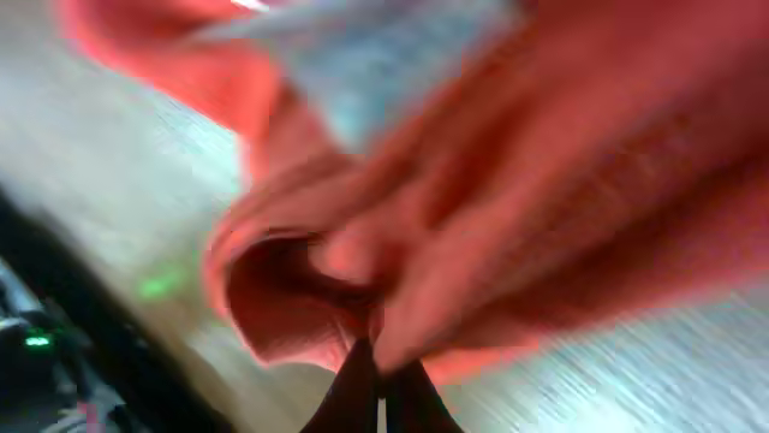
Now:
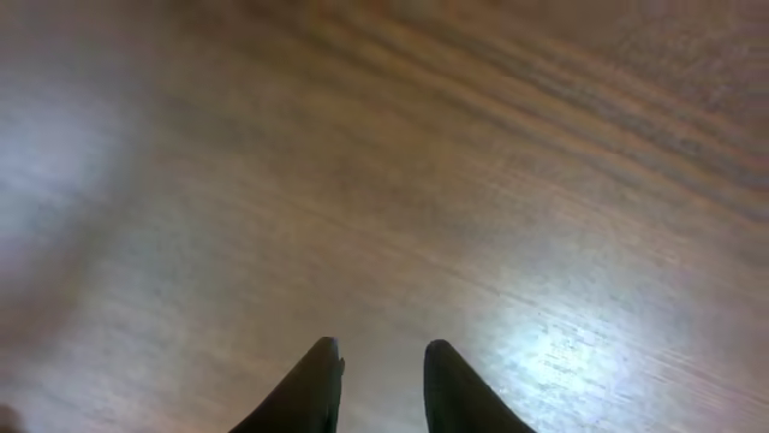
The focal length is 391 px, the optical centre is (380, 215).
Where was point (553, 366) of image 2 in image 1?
out of view
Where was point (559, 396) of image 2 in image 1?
out of view
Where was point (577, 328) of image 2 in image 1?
out of view
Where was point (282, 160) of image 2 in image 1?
out of view
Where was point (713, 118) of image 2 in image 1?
out of view
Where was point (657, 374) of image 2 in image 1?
out of view
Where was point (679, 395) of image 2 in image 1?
out of view
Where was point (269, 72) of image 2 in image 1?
out of view
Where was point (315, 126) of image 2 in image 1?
out of view
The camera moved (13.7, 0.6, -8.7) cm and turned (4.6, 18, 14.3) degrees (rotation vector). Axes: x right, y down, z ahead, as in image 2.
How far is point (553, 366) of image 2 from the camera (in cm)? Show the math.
In image 1: out of view, so can't triangulate
Depth ≈ 19.3 cm
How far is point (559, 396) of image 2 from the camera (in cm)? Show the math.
In image 1: out of view, so can't triangulate
Depth ≈ 19.8 cm
